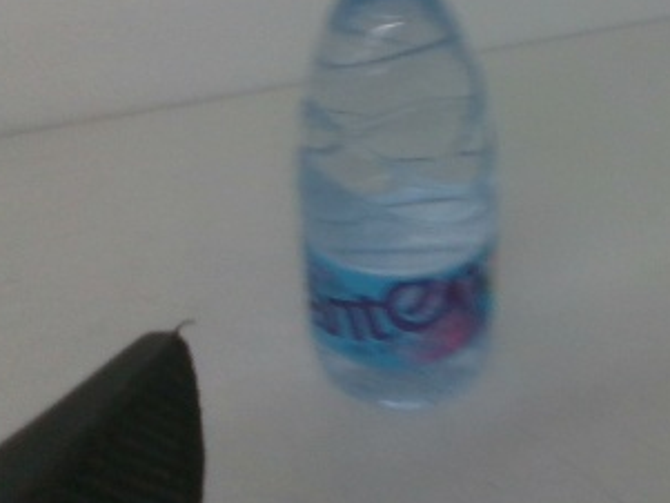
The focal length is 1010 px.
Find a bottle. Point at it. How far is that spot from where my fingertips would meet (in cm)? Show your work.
Where the fingertips would meet: at (512, 388), depth ~ 11.9 cm
Bottle: at (428, 326), depth ~ 33.4 cm
Forward = object depth - fingertip depth = 33.4 - 11.9 = 21.5 cm
Right of the fingertips ~ -2.1 cm
Down from the fingertips ~ 3.1 cm
Total distance = sqrt(forward**2 + right**2 + down**2) = sqrt(21.5**2 + (-2.1)**2 + 3.1**2) = 21.8 cm
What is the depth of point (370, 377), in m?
0.344
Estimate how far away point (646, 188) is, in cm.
46.4
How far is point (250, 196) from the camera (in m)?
0.450
